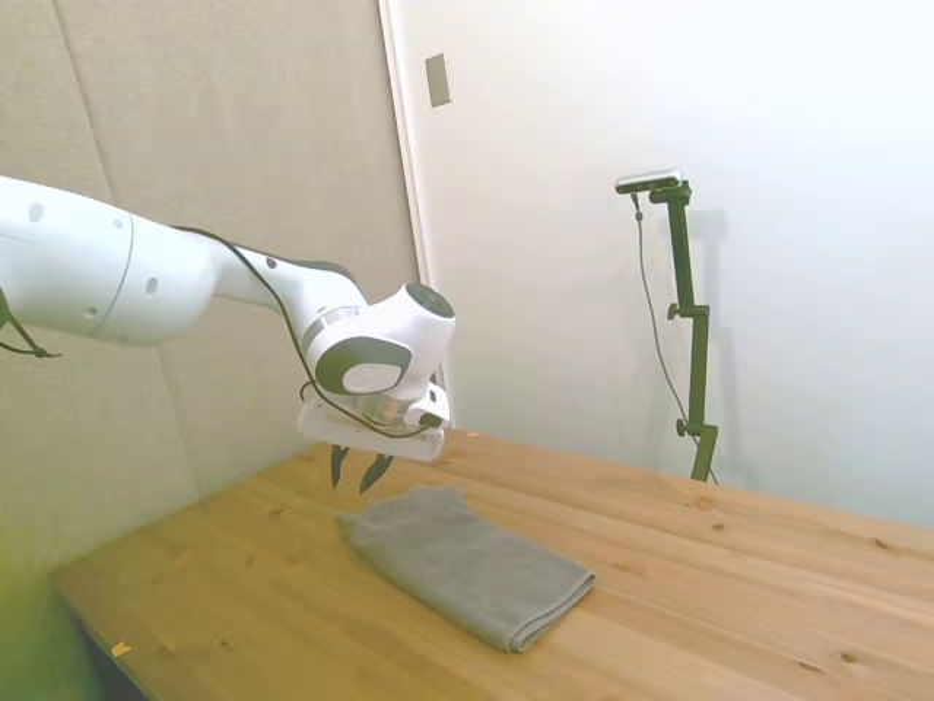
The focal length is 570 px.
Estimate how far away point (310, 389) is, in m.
0.74
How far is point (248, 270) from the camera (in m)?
0.62
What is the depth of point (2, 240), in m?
0.39
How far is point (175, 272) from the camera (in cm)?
47.3
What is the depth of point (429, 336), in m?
0.67
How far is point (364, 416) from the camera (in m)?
0.76
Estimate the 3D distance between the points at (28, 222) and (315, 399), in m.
0.39
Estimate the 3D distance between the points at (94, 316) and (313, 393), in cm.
33.0
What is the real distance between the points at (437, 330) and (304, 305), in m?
0.16
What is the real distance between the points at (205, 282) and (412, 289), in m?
0.24
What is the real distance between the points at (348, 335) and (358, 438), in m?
0.21
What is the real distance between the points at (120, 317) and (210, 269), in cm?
8.9
